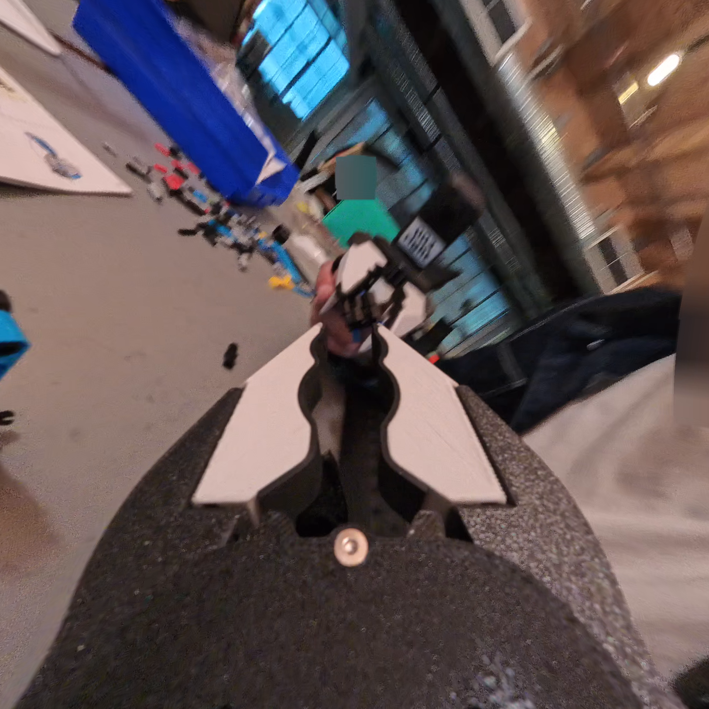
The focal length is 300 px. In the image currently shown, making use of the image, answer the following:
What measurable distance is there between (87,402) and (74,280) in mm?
80

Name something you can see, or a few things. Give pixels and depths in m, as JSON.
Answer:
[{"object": "blue bin", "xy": [184, 96], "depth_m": 0.405}]

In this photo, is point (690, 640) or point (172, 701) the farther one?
point (690, 640)

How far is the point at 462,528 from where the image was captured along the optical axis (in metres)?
0.061

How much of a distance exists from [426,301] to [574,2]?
171.38 inches

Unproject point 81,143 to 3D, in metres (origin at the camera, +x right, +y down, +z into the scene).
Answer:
(-0.231, -0.179, 0.251)

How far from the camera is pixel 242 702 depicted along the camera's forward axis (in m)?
0.037

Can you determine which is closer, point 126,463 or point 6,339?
point 6,339

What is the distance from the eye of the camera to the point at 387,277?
0.275 meters

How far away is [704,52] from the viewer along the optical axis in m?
2.109

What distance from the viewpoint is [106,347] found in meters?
0.158

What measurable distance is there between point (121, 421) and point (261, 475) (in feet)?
0.381

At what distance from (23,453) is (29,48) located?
0.405 meters

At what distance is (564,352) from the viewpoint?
1.083 ft

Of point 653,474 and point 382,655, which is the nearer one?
point 382,655

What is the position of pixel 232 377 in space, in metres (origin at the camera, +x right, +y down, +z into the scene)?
(-0.093, 0.017, 0.226)

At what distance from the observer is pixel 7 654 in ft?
0.264

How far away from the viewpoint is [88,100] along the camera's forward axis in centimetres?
30.5
